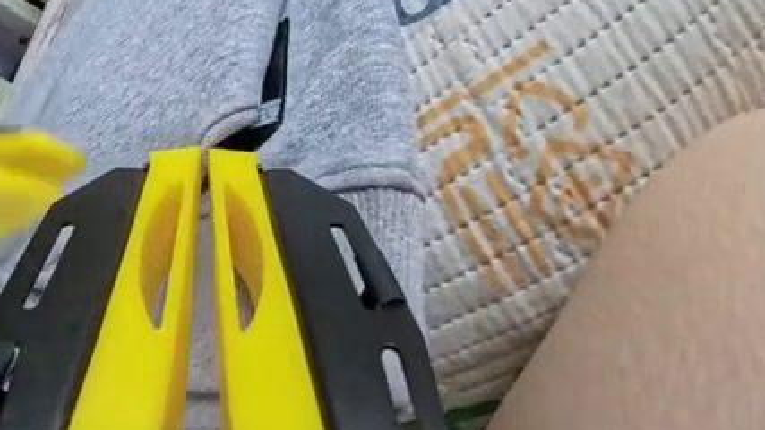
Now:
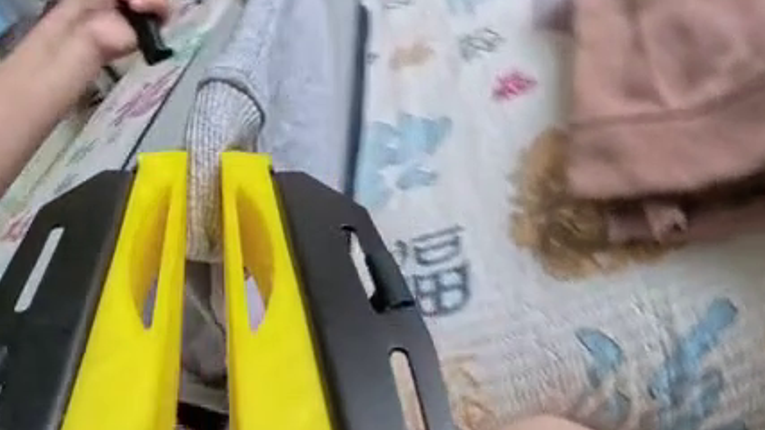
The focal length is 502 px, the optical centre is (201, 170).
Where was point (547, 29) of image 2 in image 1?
out of view
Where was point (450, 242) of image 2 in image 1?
out of view
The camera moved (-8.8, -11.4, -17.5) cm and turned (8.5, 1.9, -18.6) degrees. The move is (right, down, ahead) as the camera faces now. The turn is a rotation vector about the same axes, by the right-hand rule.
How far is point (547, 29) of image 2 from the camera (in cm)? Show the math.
Same point in image 1: out of view, so can't triangulate
Depth ≈ 49.4 cm
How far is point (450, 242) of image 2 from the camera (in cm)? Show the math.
Same point in image 1: out of view, so can't triangulate
Depth ≈ 38.8 cm
